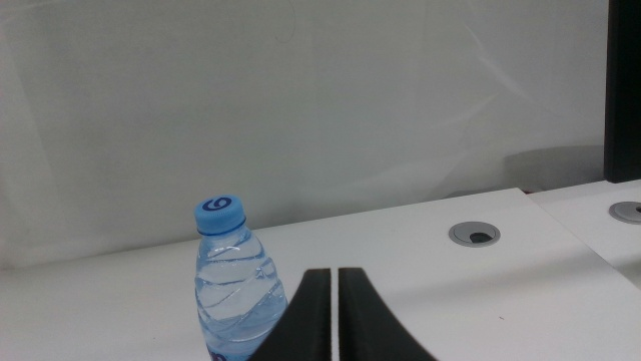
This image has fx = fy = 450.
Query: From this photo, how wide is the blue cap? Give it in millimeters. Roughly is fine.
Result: 29 mm
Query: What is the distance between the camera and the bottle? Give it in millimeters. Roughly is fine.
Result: 289 mm
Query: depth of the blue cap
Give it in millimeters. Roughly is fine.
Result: 275 mm
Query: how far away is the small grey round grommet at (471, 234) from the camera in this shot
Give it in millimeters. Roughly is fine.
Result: 532 mm
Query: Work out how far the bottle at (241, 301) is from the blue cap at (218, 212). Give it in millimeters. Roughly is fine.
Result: 61 mm
